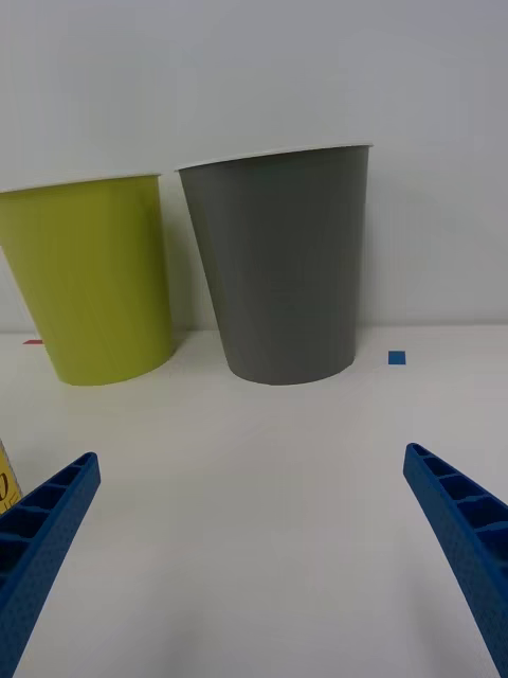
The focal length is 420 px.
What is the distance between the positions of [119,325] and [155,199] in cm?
15.4

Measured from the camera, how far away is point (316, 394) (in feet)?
1.36

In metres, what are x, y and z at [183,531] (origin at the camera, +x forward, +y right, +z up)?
(0.271, -0.045, -0.126)

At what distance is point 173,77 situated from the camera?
510mm

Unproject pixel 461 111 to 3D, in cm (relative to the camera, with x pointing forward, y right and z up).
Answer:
(45.6, 23.2, 25.3)

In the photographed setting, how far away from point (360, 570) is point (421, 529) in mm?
49

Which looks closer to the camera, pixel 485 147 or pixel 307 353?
pixel 307 353

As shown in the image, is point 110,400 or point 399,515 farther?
point 110,400

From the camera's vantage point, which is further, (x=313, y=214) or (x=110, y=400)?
(x=110, y=400)

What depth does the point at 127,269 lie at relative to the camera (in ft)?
1.52

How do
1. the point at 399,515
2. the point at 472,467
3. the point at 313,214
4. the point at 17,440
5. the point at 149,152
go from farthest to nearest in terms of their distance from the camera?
1. the point at 149,152
2. the point at 17,440
3. the point at 313,214
4. the point at 472,467
5. the point at 399,515

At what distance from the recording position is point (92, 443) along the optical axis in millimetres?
381

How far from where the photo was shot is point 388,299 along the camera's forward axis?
0.56m

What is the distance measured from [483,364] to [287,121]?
1.177 feet

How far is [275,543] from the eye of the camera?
0.830ft

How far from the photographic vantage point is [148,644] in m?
0.20

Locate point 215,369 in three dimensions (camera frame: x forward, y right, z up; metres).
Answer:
(0.503, -0.045, -0.035)

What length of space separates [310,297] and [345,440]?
5.49 inches

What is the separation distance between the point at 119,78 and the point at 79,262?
26.7 centimetres

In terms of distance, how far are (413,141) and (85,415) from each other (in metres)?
0.48

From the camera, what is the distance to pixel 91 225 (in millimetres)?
427

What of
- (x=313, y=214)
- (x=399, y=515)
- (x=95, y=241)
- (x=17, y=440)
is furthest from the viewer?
(x=95, y=241)

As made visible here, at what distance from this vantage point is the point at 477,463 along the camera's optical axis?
297 millimetres
